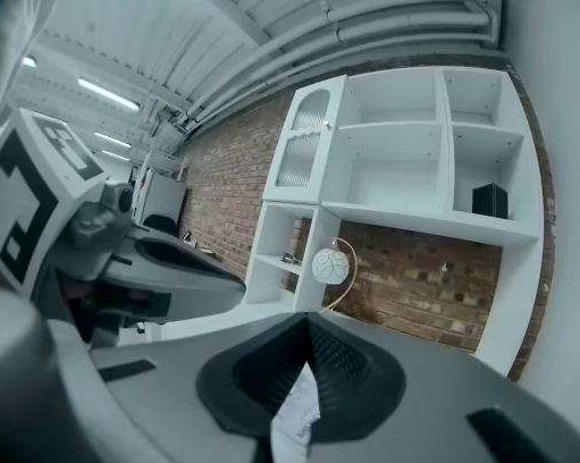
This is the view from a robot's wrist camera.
- distance the round-globe lamp near <331, 266> to the surface at <148, 224>: 239.0 cm.
- depth reading for the surface at <245, 144>: 159.1 cm.
